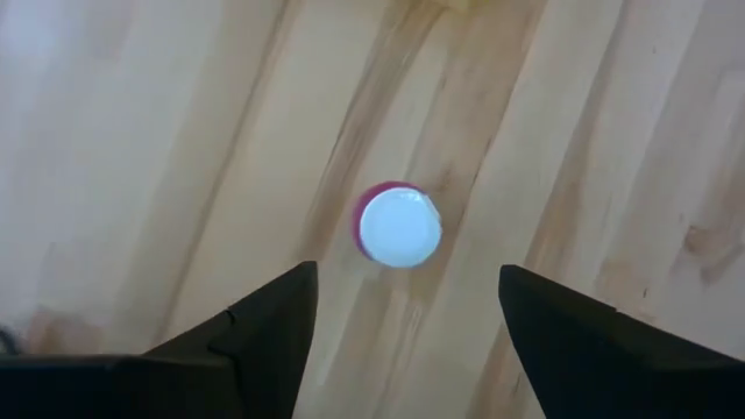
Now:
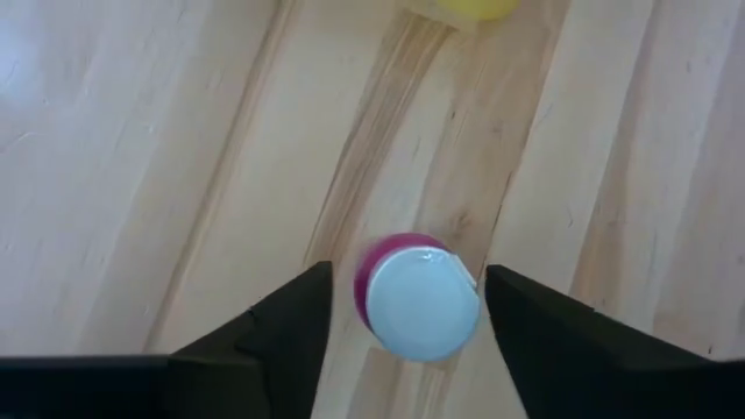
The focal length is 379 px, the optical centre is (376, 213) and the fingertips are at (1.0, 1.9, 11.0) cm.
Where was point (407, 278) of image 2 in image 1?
[389, 210]
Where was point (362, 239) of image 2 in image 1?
[361, 187]
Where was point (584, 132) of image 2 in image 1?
[557, 104]
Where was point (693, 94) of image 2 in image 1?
[655, 75]
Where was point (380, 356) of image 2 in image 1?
[371, 286]
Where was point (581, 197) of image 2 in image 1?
[549, 160]
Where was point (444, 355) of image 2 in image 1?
[417, 264]
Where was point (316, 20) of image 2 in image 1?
out of view
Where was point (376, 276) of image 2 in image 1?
[366, 210]
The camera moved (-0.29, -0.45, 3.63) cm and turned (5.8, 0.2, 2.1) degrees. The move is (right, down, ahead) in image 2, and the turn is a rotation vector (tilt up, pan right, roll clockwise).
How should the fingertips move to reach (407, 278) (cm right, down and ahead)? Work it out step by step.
Match in image 1: (389, 210)
Lens distortion: small
Without the rotation = (389, 210) rotated by (-5.8, -0.2, -2.1) degrees = (388, 248)
Parallax in y = 248 − 278 = -30 px
Pixels from centre = 248 − 213 = 35 px
Depth = (focal length × move down − pixels from centre × move ahead) / parallax = (379 × (-0.45) − 35 × 3.63) / (-30) = (-170.55 − 127.05) / (-30) = -297.6 / (-30) = 9.9 cm
Right of the camera = (x − centre x) × depth / focal length = (407 − 376) × 9.9 / 379 = 0.8 cm
Down from the camera = (y − centre y) × depth / focal length = (278 − 213) × 9.9 / 379 = 1.7 cm
From the fingertips = (right, down, depth) − fingertips = (0.8, 1.7, 9.9) − (1.0, 1.9, 11.0) = (-0.2, -0.2, -1.1) cm
If I closed now, would that point be between the fingertips? yes
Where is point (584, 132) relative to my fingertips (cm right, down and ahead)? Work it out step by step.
Match in image 1: (557, 104)
Lens distortion: small
Without the rotation = (557, 104) rotated by (-5.8, -0.2, -2.1) degrees = (548, 138)
Parallax in x = 548 − 584 = -36 px
Pixels from centre = 548 − 376 = 172 px
Depth = (focal length × move right − pixels from centre × move ahead) / parallax = (379 × (-0.29) − 172 × 3.63) / (-36) = (-109.91 − 624.36) / (-36) = -734.27 / (-36) = 20.4 cm
Right of the camera ≈ 11.4 cm
Down from the camera ≈ -4.4 cm
From the fingertips = (right, down, depth) − fingertips = (11.4, -4.4, 20.4) − (1.0, 1.9, 11.0) = (10.4, -6.3, 9.4) cm
If I closed now, would that point be between the fingertips? no
